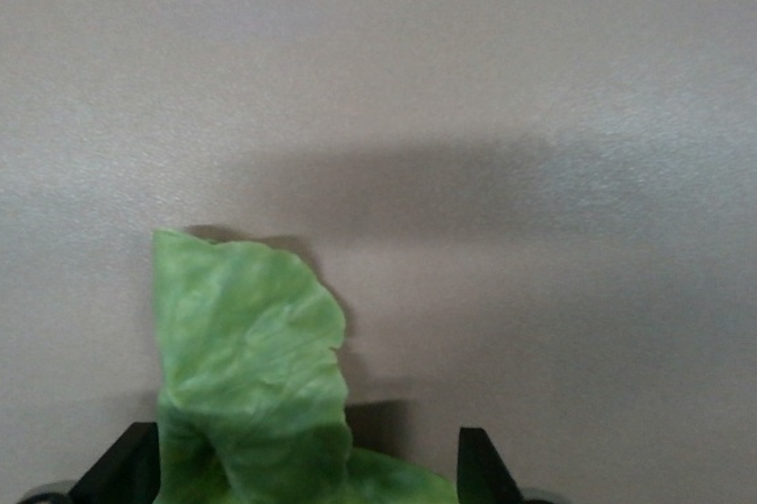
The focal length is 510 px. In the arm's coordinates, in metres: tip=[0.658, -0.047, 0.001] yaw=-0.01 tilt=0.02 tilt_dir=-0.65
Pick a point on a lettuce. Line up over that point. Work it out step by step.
Lettuce: pixel (268, 483)
Spot straight below the gripper: (309, 451)
Offset right in the picture ≈ -0.011 m
Offset up in the picture ≈ -0.002 m
Picture right, in the arm's axes = (cos(yaw), sin(yaw)) = (cos(-0.01), sin(-0.01)) = (1.000, -0.010)
Picture up, in the arm's axes = (-sin(yaw), cos(yaw)) = (0.010, 1.000)
Move = offset right × picture right + offset up × picture up = -0.011 × (1.000, -0.010) + (-0.002) × (0.010, 1.000) = (-0.011, -0.002) m
Goal = tip + move = (0.658, -0.047) + (-0.011, -0.002) = (0.647, -0.049) m
Length of the move = √((-0.011)² + (-0.002)²) = 0.011 m
Lined up before the move (within 0.02 m)? 0.011 < 0.02, so yes
